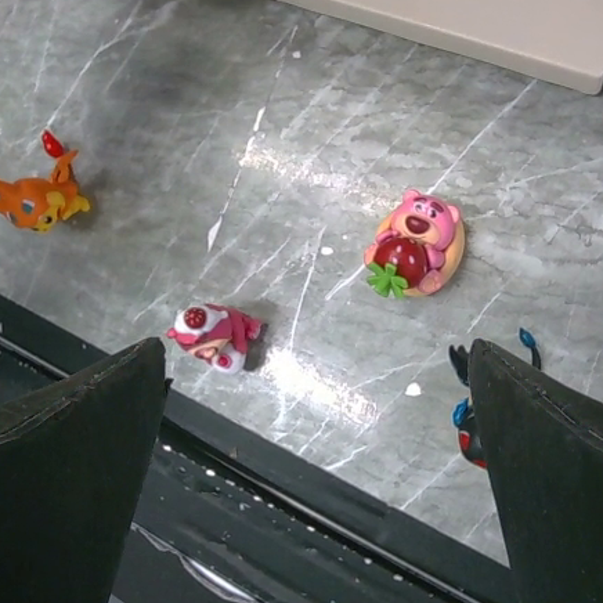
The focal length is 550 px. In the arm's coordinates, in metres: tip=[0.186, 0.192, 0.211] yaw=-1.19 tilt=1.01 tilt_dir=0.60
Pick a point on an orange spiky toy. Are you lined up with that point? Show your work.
Orange spiky toy: at (35, 205)
Where the gripper would land if lowered vertically: (436, 346)
Offset right in the picture: about -0.267 m
Offset up in the picture: about 0.096 m
Picture right, in the arm's axes = (cos(yaw), sin(yaw)) = (cos(-1.19), sin(-1.19)) = (0.372, -0.928)
Picture up, in the arm's axes = (-sin(yaw), cos(yaw)) = (0.928, 0.372)
Move = offset right * picture right + offset up * picture up = -0.267 * (0.372, -0.928) + 0.096 * (0.928, 0.372) = (-0.010, 0.283) m
Goal = tip + move = (0.186, 0.192) + (-0.010, 0.283) = (0.176, 0.475) m
Distance to move = sqrt((-0.010)^2 + 0.283^2) = 0.283 m
Lined up (within 0.02 m)? 0.283 >= 0.02, so no
